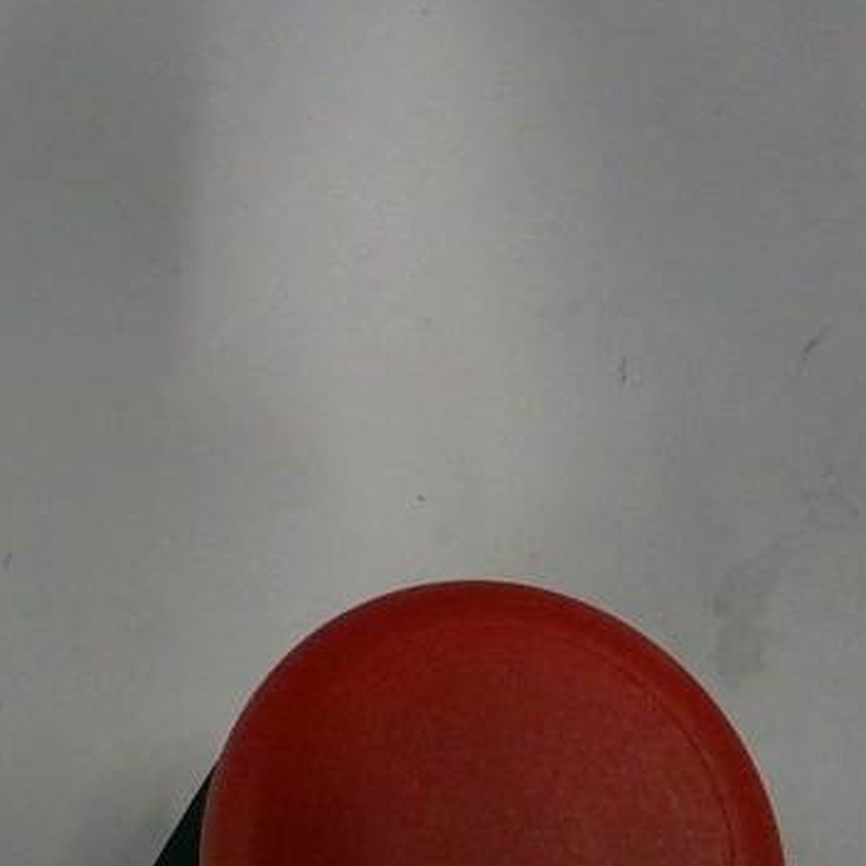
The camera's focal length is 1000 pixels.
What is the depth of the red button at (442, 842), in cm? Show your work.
Physical span ≈ 3.8 cm
Edges: (200, 842), (781, 842)
Span in pixels = 781 - 200 = 581 px
Distance from the camera = focal length × physical span / span in pixels = 1000 × 3.8 / 581 = 6.5 cm
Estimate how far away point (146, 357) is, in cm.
15.1
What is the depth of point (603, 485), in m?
0.146
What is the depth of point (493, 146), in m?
0.169
